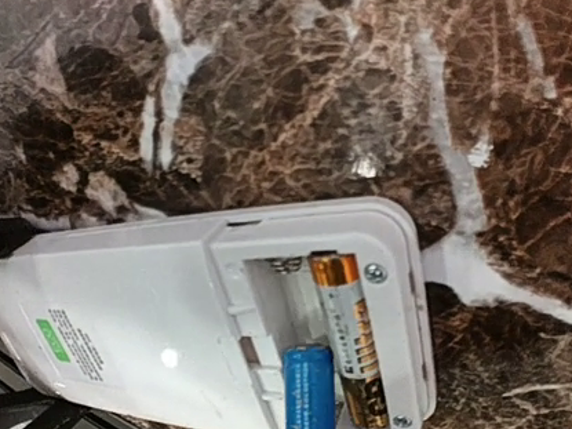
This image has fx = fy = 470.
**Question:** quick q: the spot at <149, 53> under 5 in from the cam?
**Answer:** yes

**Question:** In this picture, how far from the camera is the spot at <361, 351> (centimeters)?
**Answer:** Maybe 8.4 cm.

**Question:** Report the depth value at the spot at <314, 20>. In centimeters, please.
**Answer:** Approximately 7.6 cm.

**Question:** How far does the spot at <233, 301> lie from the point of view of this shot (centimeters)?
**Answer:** Depth: 9.0 cm.

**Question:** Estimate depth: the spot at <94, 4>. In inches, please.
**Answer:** Its depth is about 3.6 in.

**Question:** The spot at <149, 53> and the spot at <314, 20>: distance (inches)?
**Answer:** Estimated: 1.4 in.

